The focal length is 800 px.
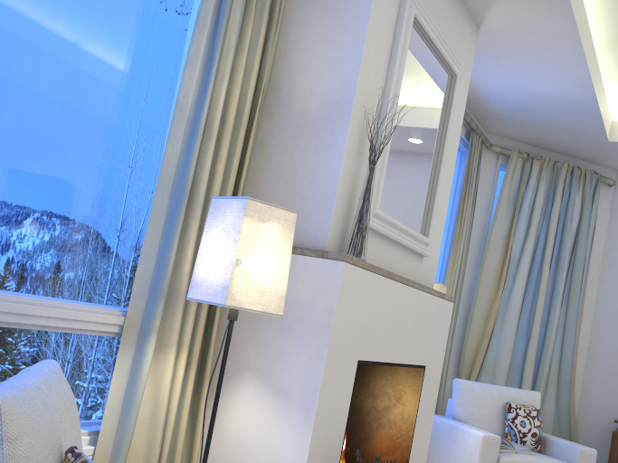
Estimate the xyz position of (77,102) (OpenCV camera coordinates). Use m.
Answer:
(-0.65, -0.36, 2.29)

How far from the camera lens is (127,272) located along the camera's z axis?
2.57 metres

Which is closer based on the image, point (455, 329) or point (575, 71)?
point (575, 71)

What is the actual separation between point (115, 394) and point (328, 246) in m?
0.87

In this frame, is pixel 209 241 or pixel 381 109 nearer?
pixel 209 241

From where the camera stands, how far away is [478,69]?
4.68 metres

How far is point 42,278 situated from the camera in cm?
225

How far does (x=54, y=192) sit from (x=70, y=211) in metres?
0.08

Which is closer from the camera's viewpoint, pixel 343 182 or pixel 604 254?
pixel 343 182

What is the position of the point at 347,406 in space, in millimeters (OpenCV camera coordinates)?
(141, 634, 2871)

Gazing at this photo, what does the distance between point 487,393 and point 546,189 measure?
1863mm

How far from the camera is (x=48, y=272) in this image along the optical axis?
2262 millimetres

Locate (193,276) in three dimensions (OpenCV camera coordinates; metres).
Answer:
(-0.34, 0.13, 2.40)

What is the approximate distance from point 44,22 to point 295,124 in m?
1.01

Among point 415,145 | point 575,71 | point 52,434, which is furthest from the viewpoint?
point 575,71

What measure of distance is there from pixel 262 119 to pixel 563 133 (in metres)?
3.28

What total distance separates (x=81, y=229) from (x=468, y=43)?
2.35m

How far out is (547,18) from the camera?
12.5 feet

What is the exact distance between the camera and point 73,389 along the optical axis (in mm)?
2317

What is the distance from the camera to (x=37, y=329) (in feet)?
7.11

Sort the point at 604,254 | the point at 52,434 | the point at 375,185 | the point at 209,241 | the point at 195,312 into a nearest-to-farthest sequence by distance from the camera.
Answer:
the point at 52,434, the point at 209,241, the point at 195,312, the point at 375,185, the point at 604,254

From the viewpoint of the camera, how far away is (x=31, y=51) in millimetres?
2122

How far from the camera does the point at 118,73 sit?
2.43m
